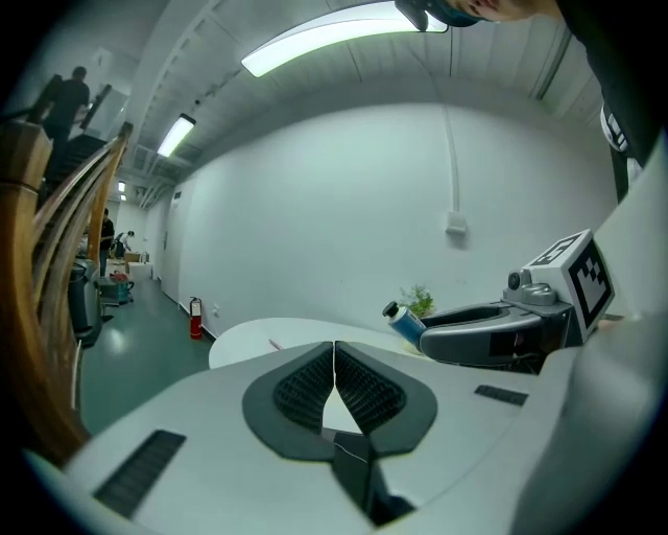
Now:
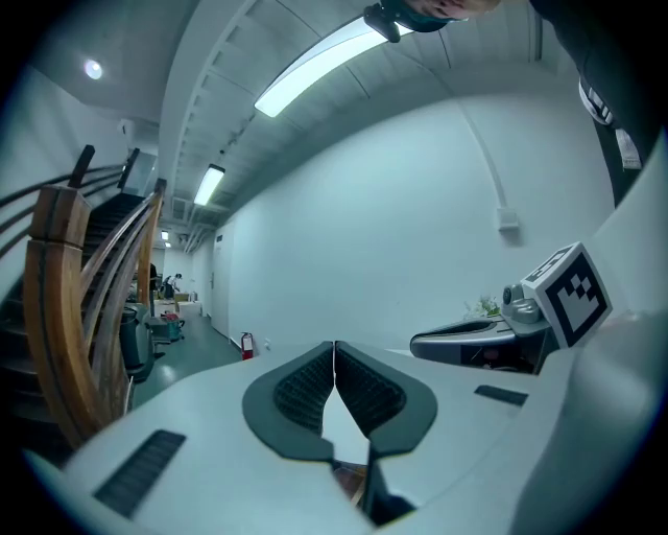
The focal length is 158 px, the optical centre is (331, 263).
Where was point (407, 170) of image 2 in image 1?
[376, 159]
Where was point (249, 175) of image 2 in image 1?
[222, 131]
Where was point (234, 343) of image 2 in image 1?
[183, 308]
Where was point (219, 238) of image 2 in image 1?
[177, 195]
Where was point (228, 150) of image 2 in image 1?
[203, 102]
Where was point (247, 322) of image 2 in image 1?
[199, 288]
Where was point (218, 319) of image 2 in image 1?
[168, 282]
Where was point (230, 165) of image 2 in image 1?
[202, 118]
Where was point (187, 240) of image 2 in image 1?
[144, 194]
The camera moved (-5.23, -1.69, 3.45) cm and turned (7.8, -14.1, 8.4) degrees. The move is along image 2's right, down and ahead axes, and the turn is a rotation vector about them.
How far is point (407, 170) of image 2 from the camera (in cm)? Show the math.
Same point in image 1: (376, 159)
Lens distortion: too large to triangulate
Estimated depth ≈ 77.9 cm
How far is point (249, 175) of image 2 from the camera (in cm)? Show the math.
Same point in image 1: (222, 131)
Lens distortion: too large to triangulate
Estimated depth ≈ 216.7 cm
